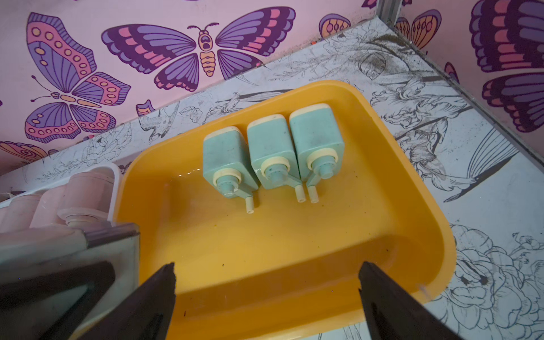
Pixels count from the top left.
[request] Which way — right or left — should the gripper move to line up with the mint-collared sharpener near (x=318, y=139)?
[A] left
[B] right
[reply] B
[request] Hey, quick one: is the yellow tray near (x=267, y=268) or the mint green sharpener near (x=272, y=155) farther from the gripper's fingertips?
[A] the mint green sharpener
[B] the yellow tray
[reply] B
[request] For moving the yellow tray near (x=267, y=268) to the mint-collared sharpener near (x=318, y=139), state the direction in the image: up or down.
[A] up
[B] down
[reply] A
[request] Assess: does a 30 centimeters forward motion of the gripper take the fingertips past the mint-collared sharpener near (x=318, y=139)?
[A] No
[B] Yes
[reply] B
